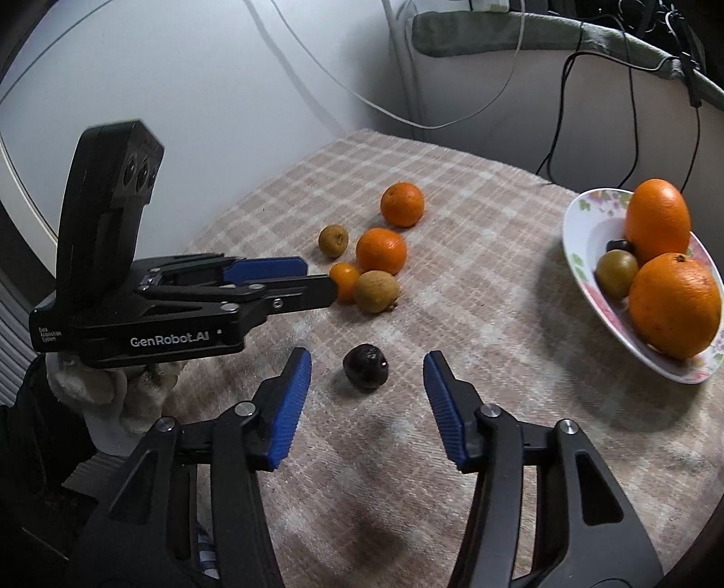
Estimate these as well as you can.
Question: how wide the dark plum is?
Answer: ~0.023 m

Question: Along the viewing direction, how far away is the white flowered bowl?
Answer: ~0.155 m

Question: Tell me how far into the scene the dark plum sits, measured from the camera.
Answer: ~0.139 m

